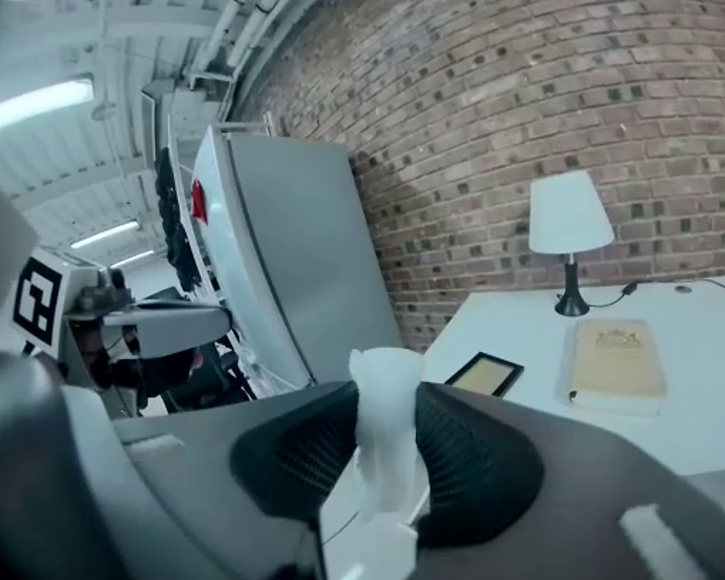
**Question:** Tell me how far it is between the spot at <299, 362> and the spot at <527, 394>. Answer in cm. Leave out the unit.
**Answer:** 62

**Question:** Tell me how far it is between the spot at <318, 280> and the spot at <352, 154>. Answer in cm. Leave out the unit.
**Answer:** 62

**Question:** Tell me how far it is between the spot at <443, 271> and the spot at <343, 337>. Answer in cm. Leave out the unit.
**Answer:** 47

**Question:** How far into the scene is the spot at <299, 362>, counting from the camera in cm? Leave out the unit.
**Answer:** 68

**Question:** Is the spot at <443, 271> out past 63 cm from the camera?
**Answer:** yes

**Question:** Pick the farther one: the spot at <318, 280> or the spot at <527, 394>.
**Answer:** spot at <318, 280>

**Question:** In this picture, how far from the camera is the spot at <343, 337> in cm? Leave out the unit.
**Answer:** 80

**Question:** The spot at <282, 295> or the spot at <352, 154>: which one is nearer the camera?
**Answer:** spot at <282, 295>

